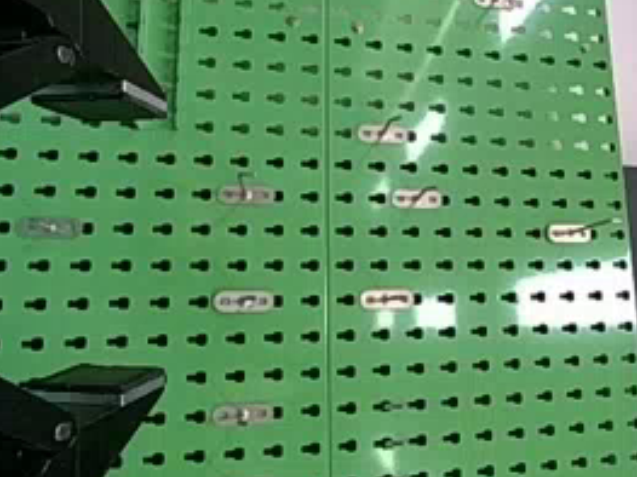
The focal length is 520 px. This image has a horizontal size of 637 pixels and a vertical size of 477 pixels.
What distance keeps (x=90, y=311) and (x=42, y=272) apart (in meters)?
0.088

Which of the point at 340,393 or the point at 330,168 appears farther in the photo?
the point at 330,168

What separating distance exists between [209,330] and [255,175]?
9.87 inches

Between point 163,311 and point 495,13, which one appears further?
point 495,13

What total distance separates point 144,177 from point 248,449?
438mm

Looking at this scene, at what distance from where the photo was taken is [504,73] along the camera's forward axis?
918mm

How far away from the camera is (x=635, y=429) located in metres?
0.825

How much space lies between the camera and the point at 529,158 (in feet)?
2.932

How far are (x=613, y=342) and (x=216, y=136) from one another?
29.73 inches

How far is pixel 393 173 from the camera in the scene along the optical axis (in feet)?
2.854

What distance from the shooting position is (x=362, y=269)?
0.839 m

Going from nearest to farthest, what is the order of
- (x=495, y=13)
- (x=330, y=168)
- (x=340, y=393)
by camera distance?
(x=340, y=393) < (x=330, y=168) < (x=495, y=13)

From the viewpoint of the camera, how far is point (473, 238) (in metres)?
0.859

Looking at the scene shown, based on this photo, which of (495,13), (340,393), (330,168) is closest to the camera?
(340,393)

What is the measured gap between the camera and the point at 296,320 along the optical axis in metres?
0.820

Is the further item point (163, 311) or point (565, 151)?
point (565, 151)

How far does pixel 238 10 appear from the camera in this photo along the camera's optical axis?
89.9 centimetres

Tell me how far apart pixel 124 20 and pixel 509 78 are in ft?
2.163

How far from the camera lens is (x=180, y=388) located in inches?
31.29

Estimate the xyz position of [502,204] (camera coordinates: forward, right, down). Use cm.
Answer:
(88.1, 32.3, -5.9)

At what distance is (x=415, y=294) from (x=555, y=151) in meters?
0.373

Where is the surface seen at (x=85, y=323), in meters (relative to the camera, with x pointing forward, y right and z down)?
(0.802, -0.331, 0.123)

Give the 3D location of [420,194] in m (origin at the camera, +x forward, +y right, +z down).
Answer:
(0.867, 0.173, -0.073)
